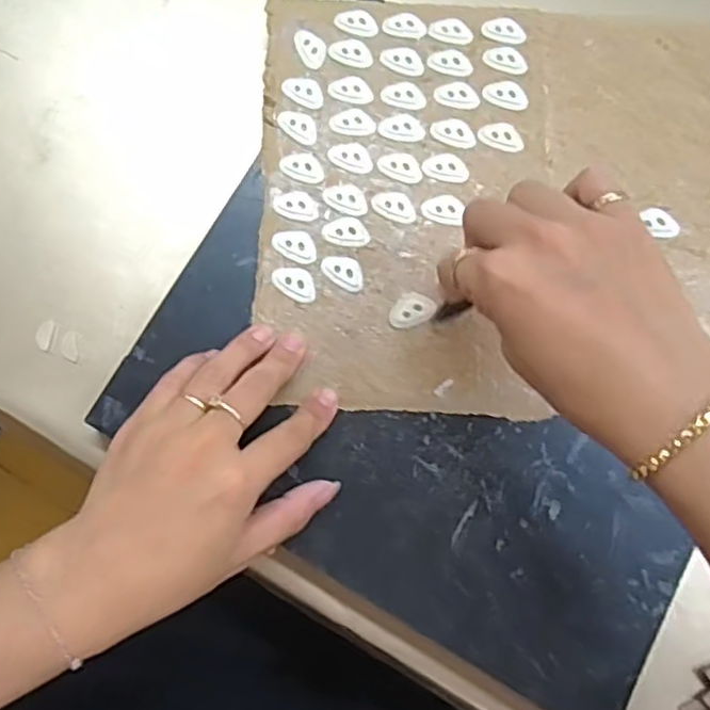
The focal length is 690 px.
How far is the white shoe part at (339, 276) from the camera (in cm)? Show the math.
Opposite edges: (322, 259), (363, 286)
True size: about 2.7 cm
Size in the image = sqrt((363 - 322)^2 + (286 - 259)^2) = 49 px
Depth = focal length * true size / size in the image = 690 * 2.7 / 49 = 38.0 cm
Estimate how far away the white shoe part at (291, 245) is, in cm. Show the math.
Opposite edges: (271, 245), (315, 245)
True size: about 2.5 cm
Size in the image = 315 - 271 = 44 px
Depth = focal length * true size / size in the image = 690 * 2.5 / 44 = 39.2 cm
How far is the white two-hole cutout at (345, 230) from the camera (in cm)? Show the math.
Opposite edges: (321, 229), (370, 236)
True size: about 2.7 cm
Size in the image = sqrt((370 - 321)^2 + (236 - 229)^2) = 49 px
Depth = focal length * true size / size in the image = 690 * 2.7 / 49 = 38.0 cm
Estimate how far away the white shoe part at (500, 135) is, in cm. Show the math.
Opposite edges: (477, 132), (524, 145)
True size: about 2.8 cm
Size in the image = sqrt((524 - 477)^2 + (145 - 132)^2) = 49 px
Depth = focal length * true size / size in the image = 690 * 2.8 / 49 = 39.4 cm
